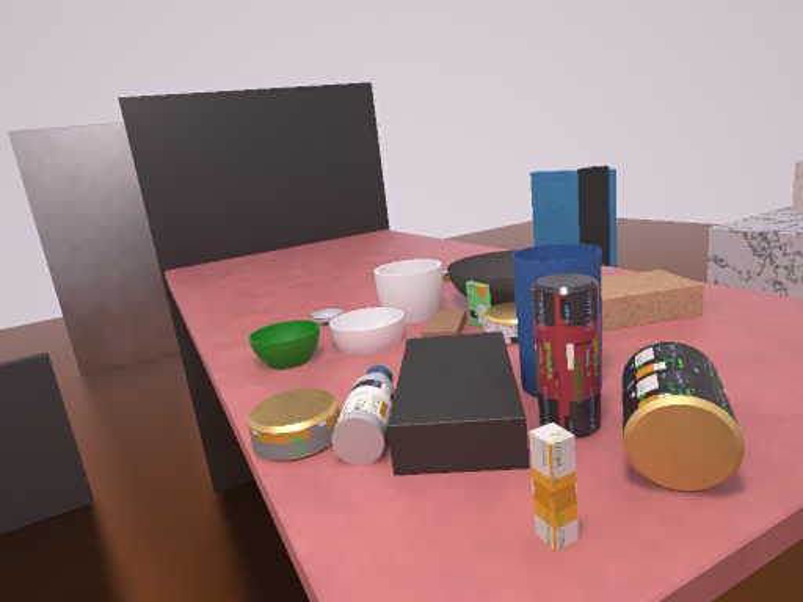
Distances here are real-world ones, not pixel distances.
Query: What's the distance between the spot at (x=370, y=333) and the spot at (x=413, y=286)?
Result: ~13.0 centimeters
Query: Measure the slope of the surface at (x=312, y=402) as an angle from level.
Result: ~0°
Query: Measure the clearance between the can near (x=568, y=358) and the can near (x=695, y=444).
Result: ~1.7 centimeters
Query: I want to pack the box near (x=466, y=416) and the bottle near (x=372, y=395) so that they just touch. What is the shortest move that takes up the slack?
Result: ~0.7 centimeters
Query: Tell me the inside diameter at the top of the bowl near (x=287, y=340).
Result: ~8.8 centimeters
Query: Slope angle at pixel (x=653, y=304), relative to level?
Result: ~90°
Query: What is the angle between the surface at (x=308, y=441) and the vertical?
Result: ~0°
